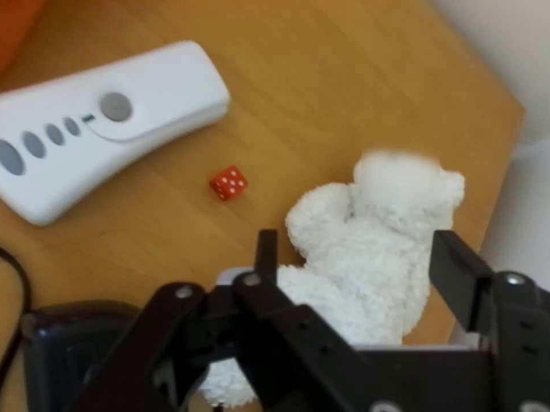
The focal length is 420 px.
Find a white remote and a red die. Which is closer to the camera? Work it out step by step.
White remote: pixel (95, 126), depth ≈ 20.2 cm
Red die: pixel (228, 183), depth ≈ 25.2 cm
Comparison: 20.2 < 25.2
Closer: white remote
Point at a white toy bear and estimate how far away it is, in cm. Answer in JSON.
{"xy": [376, 264], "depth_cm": 24.1}
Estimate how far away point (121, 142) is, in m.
0.207
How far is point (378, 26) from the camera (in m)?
0.353
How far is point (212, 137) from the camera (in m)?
0.265
